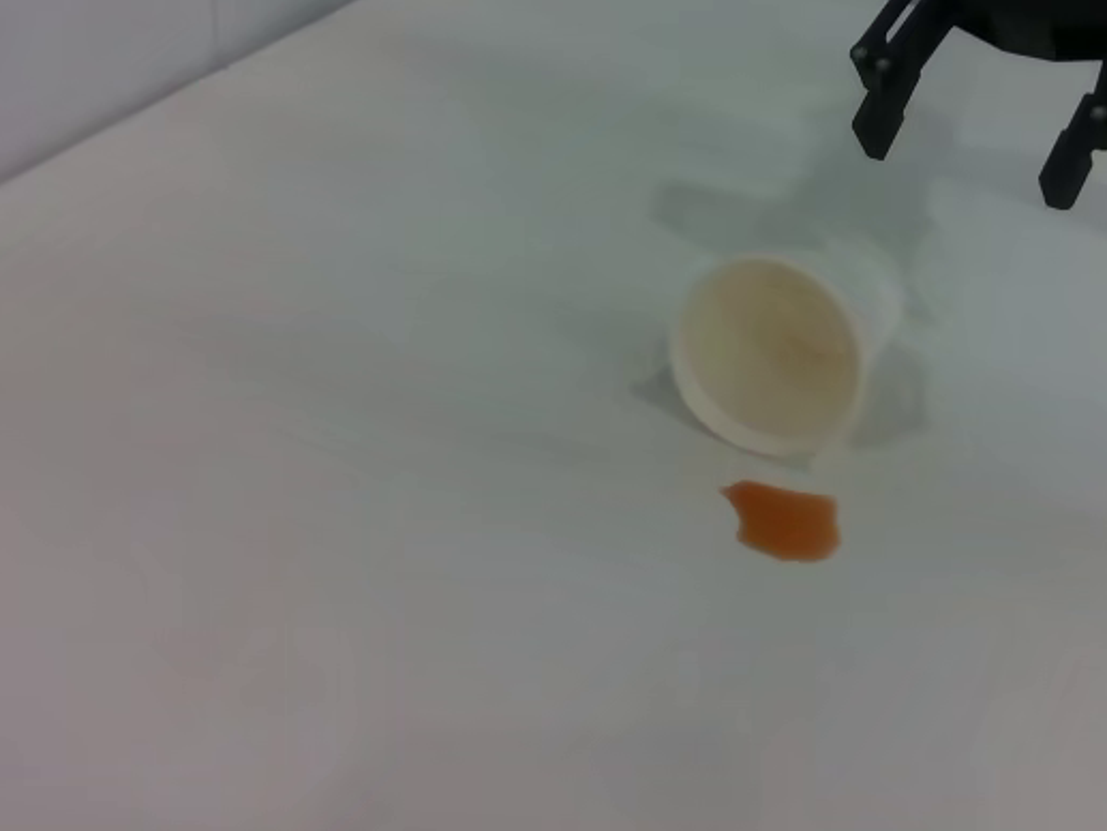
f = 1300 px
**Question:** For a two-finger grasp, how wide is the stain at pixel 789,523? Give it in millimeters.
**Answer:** 33

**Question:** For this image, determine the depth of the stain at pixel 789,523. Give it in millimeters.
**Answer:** 427

